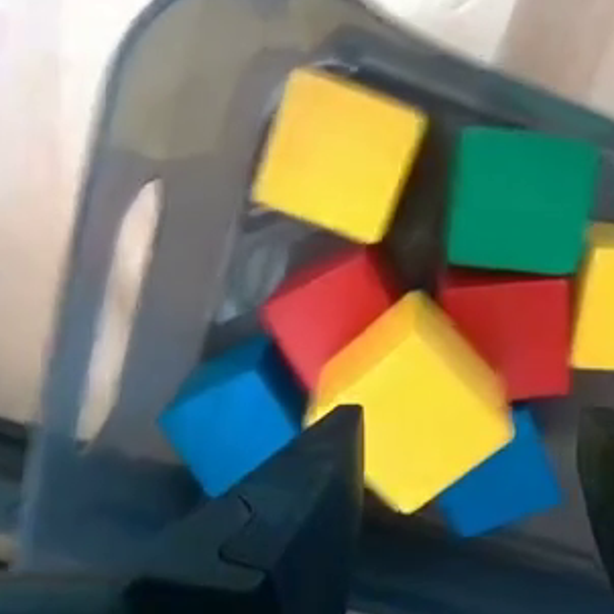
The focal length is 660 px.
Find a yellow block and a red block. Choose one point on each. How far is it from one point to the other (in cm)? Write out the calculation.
Yellow block: pixel (346, 133), depth ≈ 14.1 cm
Red block: pixel (509, 308), depth ≈ 15.2 cm
Gap across the image ≈ 5.2 cm
Depth gap = 15.2 - 14.1 = 1.1 cm
Total distance = √(gap across the image² + depth gap²) = √(5.2² + 1.1²) = 5.3 cm
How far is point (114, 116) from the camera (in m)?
0.171
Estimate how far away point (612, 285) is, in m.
0.149
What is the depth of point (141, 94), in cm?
16.9
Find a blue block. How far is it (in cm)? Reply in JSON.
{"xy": [505, 490], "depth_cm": 17.4}
